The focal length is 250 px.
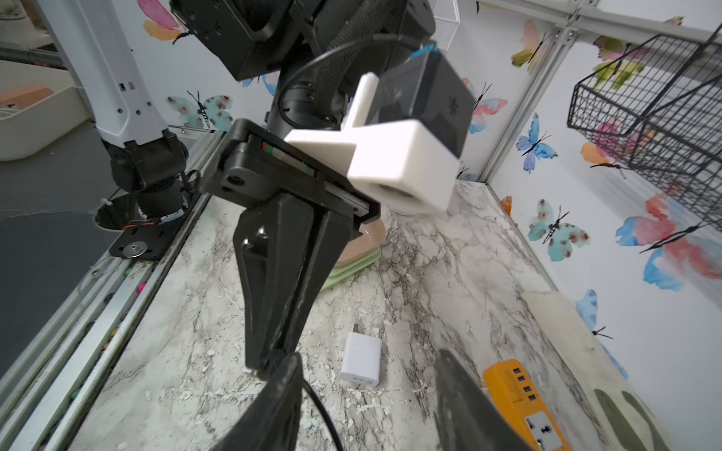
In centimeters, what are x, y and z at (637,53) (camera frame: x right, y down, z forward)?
(47.5, -27.5, 43.4)

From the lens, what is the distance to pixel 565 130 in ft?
1.85

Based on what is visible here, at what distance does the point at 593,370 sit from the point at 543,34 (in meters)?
0.64

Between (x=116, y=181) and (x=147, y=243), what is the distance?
9.4 cm

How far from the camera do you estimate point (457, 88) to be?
0.09 m

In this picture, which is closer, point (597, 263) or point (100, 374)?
point (100, 374)

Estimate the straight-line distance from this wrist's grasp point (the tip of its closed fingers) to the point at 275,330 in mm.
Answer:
48

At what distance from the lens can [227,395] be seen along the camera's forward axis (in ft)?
0.98

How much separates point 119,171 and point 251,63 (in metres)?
0.34

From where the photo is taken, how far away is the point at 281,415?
0.239ft

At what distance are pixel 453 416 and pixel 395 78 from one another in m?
0.11

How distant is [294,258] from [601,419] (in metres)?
0.50

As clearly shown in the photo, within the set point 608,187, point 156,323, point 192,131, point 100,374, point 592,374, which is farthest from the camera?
point 192,131

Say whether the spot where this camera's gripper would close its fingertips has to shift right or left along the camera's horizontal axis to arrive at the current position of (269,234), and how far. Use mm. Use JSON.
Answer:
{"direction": "left", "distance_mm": 44}

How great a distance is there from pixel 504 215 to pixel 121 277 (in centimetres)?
79.3

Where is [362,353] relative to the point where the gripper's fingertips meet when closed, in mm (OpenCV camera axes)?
(-1, 107, 236)

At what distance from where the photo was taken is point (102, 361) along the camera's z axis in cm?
29.6

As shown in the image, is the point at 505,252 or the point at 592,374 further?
the point at 505,252

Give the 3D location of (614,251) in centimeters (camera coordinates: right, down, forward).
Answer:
(45.3, 4.7, 45.4)

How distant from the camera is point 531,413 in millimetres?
319

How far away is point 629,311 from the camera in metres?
0.42

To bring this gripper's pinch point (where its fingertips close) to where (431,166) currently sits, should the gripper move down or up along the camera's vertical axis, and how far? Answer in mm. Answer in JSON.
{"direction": "up", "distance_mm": 68}

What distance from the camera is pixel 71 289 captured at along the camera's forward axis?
34.3 centimetres

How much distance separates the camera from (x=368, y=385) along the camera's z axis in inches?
12.99

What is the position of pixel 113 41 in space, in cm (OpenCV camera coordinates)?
(-27.7, -18.9, 27.9)

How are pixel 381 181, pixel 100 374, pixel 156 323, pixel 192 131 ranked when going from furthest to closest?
1. pixel 192 131
2. pixel 156 323
3. pixel 100 374
4. pixel 381 181

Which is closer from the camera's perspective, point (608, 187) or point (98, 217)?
point (98, 217)
